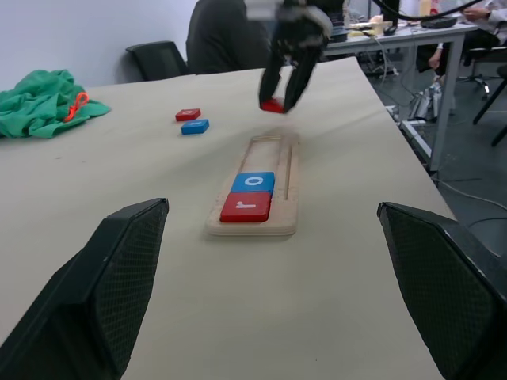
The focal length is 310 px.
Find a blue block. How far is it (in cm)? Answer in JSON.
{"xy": [247, 182], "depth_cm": 23.3}
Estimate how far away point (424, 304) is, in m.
0.076
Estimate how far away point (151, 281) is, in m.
0.087
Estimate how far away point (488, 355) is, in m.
0.058
